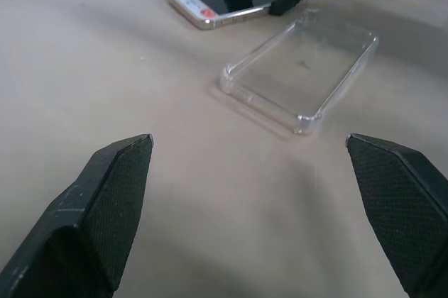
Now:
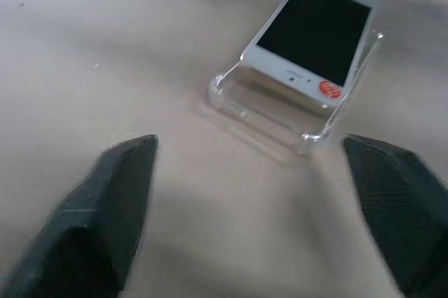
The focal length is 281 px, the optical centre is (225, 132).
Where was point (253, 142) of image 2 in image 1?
[255, 121]
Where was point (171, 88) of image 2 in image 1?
[189, 73]
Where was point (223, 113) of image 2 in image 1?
[232, 95]
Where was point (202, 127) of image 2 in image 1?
[213, 105]
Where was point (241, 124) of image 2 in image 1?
[247, 106]
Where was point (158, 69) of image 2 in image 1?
[179, 57]
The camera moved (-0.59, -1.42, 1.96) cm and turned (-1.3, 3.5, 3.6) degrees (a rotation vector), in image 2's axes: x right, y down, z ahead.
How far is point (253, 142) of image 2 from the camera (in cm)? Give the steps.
Same point in image 1: (255, 121)
Lens distortion: small
Corrected for the turn = (255, 121) rotated by (1.3, -3.5, -3.6) degrees = (237, 113)
Parallax in y = 113 - 142 = -29 px
Pixels from centre = 113 - 132 = -19 px
Depth = (focal length * move down - pixels from centre * move ahead) / parallax = (281 * (-1.42) - (-19) * 1.96) / (-29) = (-399.02 - (-37.24)) / (-29) = -361.78 / (-29) = 12.5 cm
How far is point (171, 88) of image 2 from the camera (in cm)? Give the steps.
Same point in image 1: (189, 73)
Lens distortion: small
Corrected for the turn = (189, 73) rotated by (1.3, -3.5, -3.6) degrees = (167, 69)
Parallax in y = 69 - 88 = -19 px
Pixels from centre = 69 - 132 = -63 px
Depth = (focal length * move down - pixels from centre * move ahead) / parallax = (281 * (-1.42) - (-63) * 1.96) / (-19) = (-399.02 - (-123.48)) / (-19) = -275.54 / (-19) = 14.5 cm
